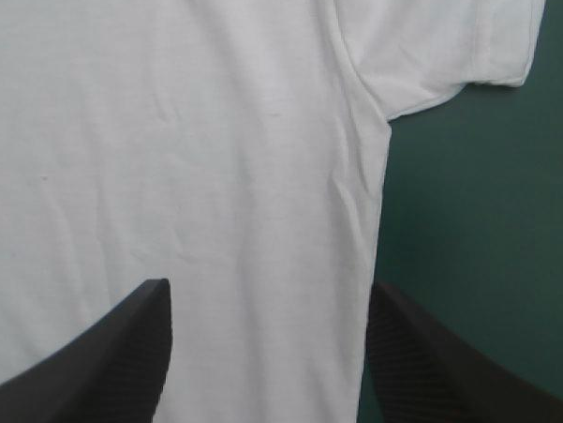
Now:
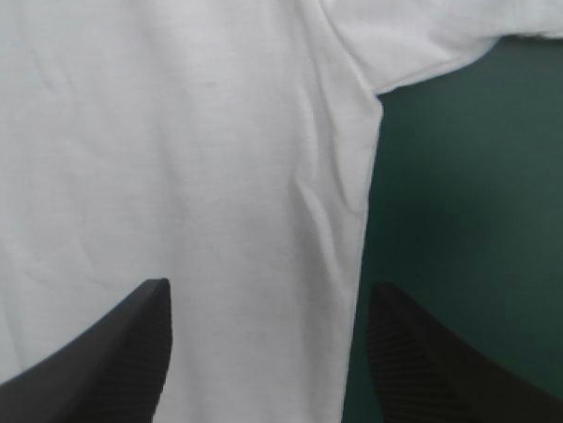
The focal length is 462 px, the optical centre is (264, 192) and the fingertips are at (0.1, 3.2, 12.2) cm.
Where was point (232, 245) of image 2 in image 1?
[287, 226]
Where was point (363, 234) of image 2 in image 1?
[379, 215]
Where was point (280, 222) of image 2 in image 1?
[321, 209]
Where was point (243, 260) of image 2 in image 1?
[294, 237]
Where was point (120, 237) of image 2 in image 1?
[204, 224]
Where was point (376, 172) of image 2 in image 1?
[387, 172]
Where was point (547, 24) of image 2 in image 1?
[492, 76]
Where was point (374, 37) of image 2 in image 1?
[385, 84]
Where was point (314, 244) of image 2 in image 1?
[345, 223]
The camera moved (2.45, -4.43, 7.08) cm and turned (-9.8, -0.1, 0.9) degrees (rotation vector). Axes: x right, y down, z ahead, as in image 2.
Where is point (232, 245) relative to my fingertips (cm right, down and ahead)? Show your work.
Match in image 1: (287, 226)
Lens distortion: small
Corrected for the turn = (287, 226) rotated by (9.8, 0.1, -0.9) degrees = (288, 146)
Parallax in y = 146 - 245 = -99 px
Pixels from centre = 146 - 192 = -46 px
Depth = (focal length * move down - pixels from centre * move ahead) / parallax = (462 * (-4.43) - (-46) * 7.08) / (-99) = (-2046.66 - (-325.68)) / (-99) = -1720.98 / (-99) = 17.4 cm
Right of the camera = (x - centre x) * depth / focal length = (232 - 264) * 17.4 / 462 = -1.2 cm
Down from the camera = (y - centre y) * depth / focal length = (245 - 192) * 17.4 / 462 = 2.0 cm
From the fingertips = (right, down, depth) - fingertips = (-1.2, 2.0, 17.4) - (0.1, 3.2, 12.2) = (-1.3, -1.2, 5.2) cm
Between the fingers? no
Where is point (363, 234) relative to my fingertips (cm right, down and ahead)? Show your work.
Match in image 1: (379, 215)
Lens distortion: small
Corrected for the turn = (379, 215) rotated by (9.8, 0.1, -0.9) degrees = (380, 134)
Parallax in y = 134 - 234 = -100 px
Pixels from centre = 134 - 192 = -58 px
Depth = (focal length * move down - pixels from centre * move ahead) / parallax = (462 * (-4.43) - (-58) * 7.08) / (-100) = (-2046.66 - (-410.64)) / (-100) = -1636.02 / (-100) = 16.4 cm
Right of the camera = (x - centre x) * depth / focal length = (363 - 264) * 16.4 / 462 = 3.5 cm
Down from the camera = (y - centre y) * depth / focal length = (234 - 192) * 16.4 / 462 = 1.5 cm
From the fingertips = (right, down, depth) - fingertips = (3.5, 1.5, 16.4) - (0.1, 3.2, 12.2) = (3.4, -1.7, 4.2) cm
Between the fingers? no
